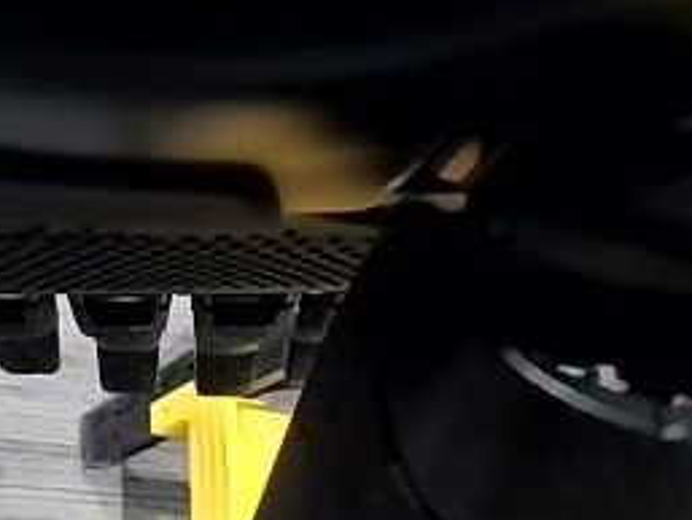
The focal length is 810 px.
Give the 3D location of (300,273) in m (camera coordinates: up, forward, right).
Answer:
(-0.002, 0.090, -0.005)

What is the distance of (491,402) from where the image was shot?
0.065m

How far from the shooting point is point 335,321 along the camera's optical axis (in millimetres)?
76

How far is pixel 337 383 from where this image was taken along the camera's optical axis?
7.3 centimetres

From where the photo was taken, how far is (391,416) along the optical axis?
0.068 meters

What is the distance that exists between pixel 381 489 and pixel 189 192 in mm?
29

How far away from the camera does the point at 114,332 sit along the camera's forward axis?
14.2 cm

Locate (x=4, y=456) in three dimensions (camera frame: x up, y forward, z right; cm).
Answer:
(-14.7, 58.7, -26.1)

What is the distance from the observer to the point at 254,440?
0.496 meters

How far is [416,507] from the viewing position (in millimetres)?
66

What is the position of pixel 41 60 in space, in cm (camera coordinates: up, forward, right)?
(1.3, 5.4, -1.9)

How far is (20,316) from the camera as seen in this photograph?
0.126 meters

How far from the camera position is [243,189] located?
6.6 centimetres
